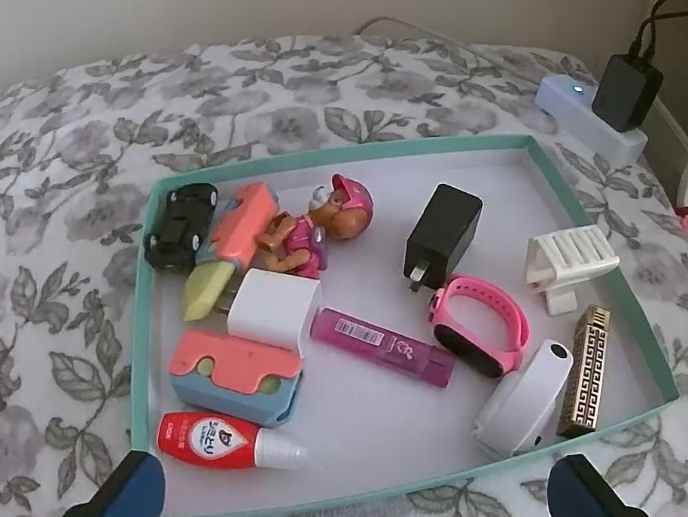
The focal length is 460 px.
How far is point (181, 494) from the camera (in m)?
0.218
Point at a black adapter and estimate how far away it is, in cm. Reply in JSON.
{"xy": [631, 90], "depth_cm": 31.1}
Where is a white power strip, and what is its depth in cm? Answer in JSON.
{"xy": [589, 113], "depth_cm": 36.0}
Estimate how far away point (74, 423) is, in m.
0.239
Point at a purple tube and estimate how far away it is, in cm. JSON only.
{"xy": [382, 350], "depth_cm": 25.0}
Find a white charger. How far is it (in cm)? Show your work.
Position in the image: (273, 310)
Endpoints: (263, 342), (282, 274)
Apparent size = √((282 - 263)² + (342 - 274)²) = 71 px
Actual size ≈ 4.0 cm
Distance = focal length · actual size / apparent size = 460 · 4.0 / 71 = 25.9 cm
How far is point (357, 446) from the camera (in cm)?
23.3
